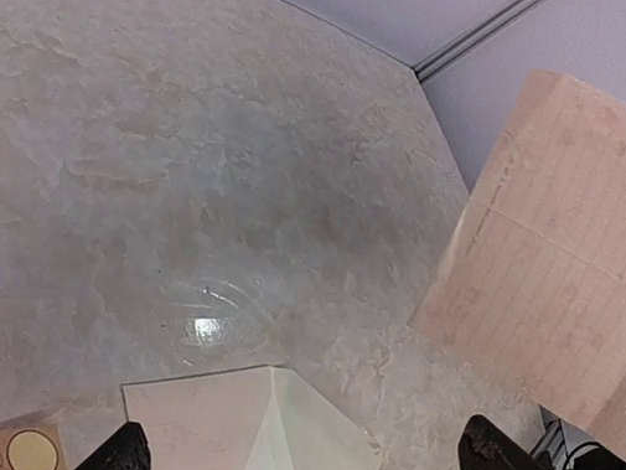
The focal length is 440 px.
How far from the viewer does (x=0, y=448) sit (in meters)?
0.162

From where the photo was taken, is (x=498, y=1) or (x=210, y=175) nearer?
(x=210, y=175)

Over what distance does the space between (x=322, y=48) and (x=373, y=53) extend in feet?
0.518

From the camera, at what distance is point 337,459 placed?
312 mm

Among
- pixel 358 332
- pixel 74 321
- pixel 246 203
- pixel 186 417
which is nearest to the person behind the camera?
pixel 74 321

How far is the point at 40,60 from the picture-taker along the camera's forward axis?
0.266 meters

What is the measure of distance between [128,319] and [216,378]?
0.229ft

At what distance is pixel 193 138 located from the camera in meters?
0.344

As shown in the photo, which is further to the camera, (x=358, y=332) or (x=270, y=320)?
(x=358, y=332)

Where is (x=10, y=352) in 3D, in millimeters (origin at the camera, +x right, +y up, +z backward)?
(-161, -64, -190)

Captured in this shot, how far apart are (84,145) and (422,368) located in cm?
37.4

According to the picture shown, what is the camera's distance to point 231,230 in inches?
13.16

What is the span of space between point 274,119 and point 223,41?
0.104 metres

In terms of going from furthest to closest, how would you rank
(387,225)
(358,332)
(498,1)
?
(498,1) → (387,225) → (358,332)

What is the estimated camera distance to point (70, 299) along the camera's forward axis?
0.744 feet

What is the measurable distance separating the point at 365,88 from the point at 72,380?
21.05 inches

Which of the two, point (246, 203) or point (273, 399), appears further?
point (246, 203)

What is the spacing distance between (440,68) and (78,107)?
0.751 metres

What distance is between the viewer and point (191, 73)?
14.66 inches

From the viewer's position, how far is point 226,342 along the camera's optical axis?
0.290 meters

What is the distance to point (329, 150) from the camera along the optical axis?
474mm

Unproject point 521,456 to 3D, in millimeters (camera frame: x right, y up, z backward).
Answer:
(41, -44, -72)

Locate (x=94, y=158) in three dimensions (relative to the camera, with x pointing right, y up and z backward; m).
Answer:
(-0.150, 0.053, -0.274)
